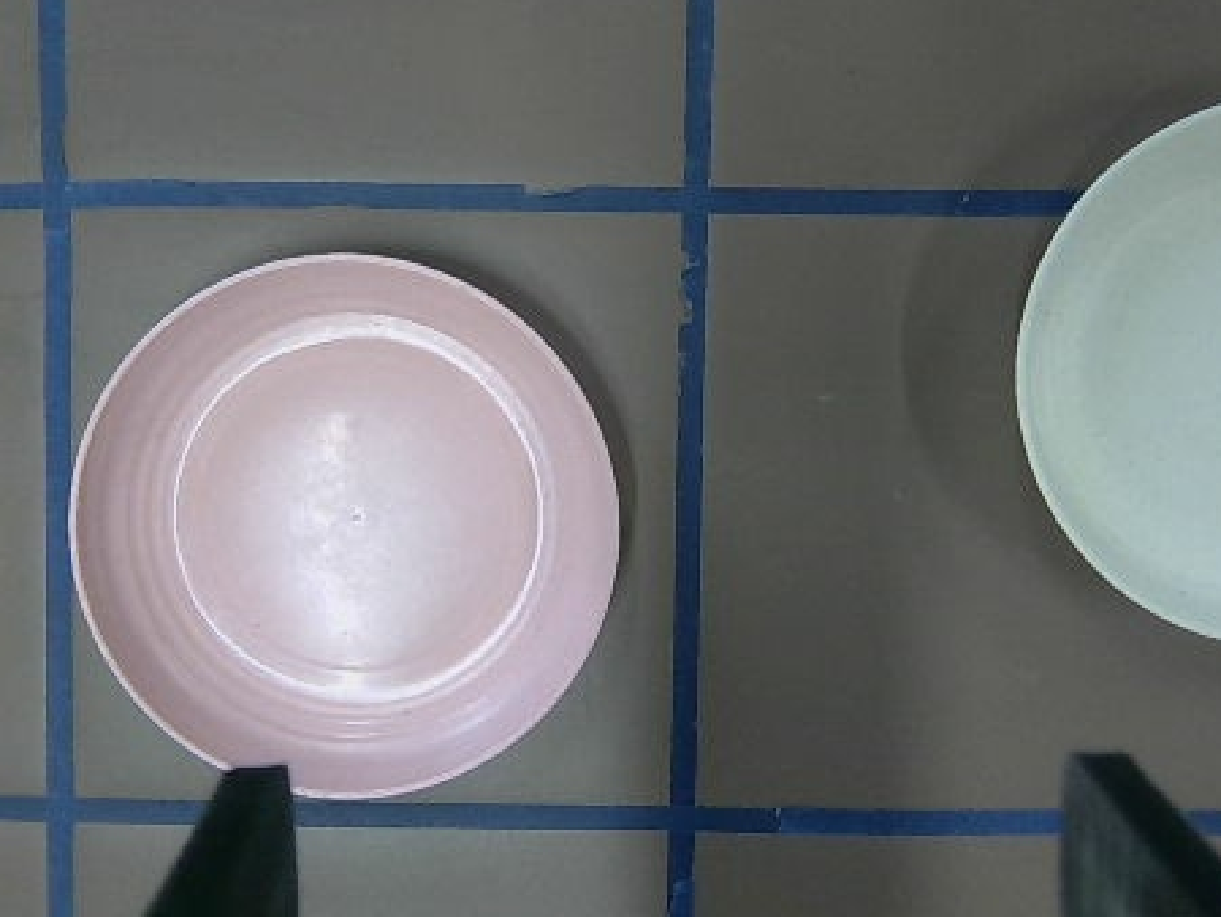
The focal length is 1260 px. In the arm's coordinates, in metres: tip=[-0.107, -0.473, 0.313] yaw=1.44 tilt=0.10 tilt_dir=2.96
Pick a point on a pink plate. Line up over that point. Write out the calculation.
Pink plate: at (345, 524)
Spot straight below the gripper: (607, 476)
Gap right in the picture ~ -0.100 m
Gap up in the picture ~ -0.018 m
Picture right, in the arm's axes = (cos(yaw), sin(yaw)) = (cos(1.44), sin(1.44)) = (0.130, 0.991)
Picture up, in the arm's axes = (-sin(yaw), cos(yaw)) = (-0.991, 0.130)
Move = gap right * picture right + gap up * picture up = -0.100 * (0.130, 0.991) + (-0.018) * (-0.991, 0.130) = (0.005, -0.101) m
Goal = tip + move = (-0.107, -0.473) + (0.005, -0.101) = (-0.102, -0.574) m
Length of the move = sqrt(0.005**2 + (-0.101)**2) = 0.101 m
Lined up already (within 0.02 m)? 0.101 >= 0.02, so no
